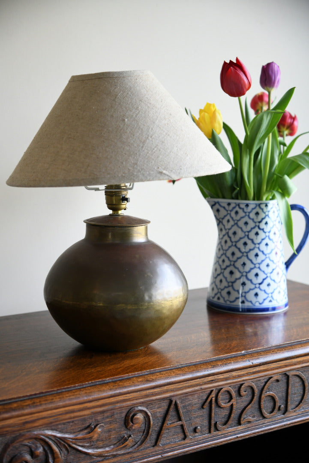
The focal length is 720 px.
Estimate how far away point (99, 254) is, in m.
1.192
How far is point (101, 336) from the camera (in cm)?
118.0
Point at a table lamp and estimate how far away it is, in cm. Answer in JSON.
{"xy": [115, 244], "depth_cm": 120.7}
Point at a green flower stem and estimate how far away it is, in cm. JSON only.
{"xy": [267, 157], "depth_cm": 143.1}
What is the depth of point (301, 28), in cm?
181.5
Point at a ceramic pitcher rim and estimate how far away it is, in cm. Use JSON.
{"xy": [241, 200], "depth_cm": 142.1}
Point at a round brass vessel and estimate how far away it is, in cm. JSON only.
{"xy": [116, 286], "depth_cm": 116.0}
